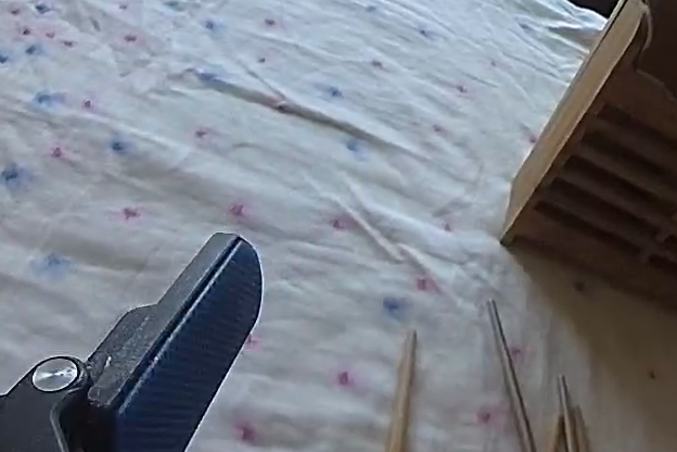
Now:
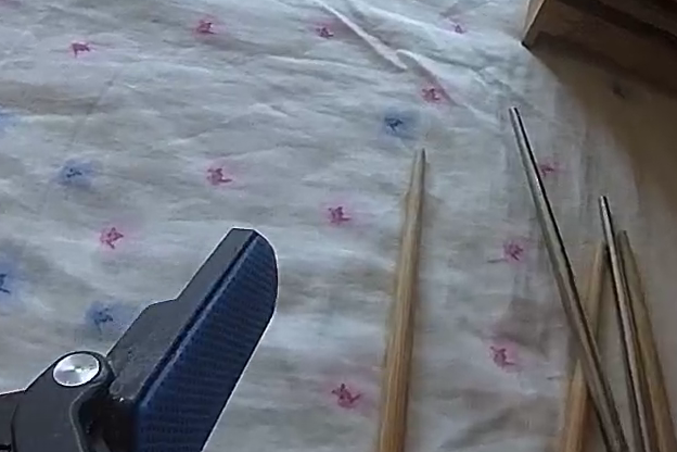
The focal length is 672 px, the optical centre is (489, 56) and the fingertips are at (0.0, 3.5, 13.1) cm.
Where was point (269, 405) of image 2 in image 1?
out of view
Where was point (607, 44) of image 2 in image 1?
[573, 247]
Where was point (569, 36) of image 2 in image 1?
[541, 239]
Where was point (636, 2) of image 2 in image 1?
[600, 215]
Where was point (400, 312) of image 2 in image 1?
out of view
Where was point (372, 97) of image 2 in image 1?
[374, 283]
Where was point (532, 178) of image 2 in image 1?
[503, 358]
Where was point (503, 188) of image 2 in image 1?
[479, 366]
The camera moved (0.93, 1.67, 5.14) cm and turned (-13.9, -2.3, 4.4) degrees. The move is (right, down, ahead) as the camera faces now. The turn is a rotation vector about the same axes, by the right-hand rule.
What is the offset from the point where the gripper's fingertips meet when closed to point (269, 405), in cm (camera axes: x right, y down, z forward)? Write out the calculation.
Same point in image 1: out of view, so can't triangulate
Estimated depth ≈ 14.8 cm
Right of the camera ≈ -5.6 cm
Down from the camera ≈ 8.9 cm
From the fingertips = (right, down, depth) - fingertips = (-5.6, 8.9, 14.8) - (0.0, 3.5, 13.1) = (-5.6, 5.4, 1.7) cm
Between the fingers? no
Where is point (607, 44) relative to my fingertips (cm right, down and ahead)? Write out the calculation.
Same point in image 1: (573, 247)
Lens distortion: too large to triangulate
Estimated depth ≈ 29.0 cm
Right of the camera = (x - centre x) * depth / focal length = (607 - 489) * 29.0 / 672 = 5.1 cm
Down from the camera = (y - centre y) * depth / focal length = (44 - 56) * 29.0 / 672 = -0.5 cm
From the fingertips = (right, down, depth) - fingertips = (5.1, -0.5, 29.0) - (0.0, 3.5, 13.1) = (5.1, -4.0, 15.9) cm
Between the fingers? no
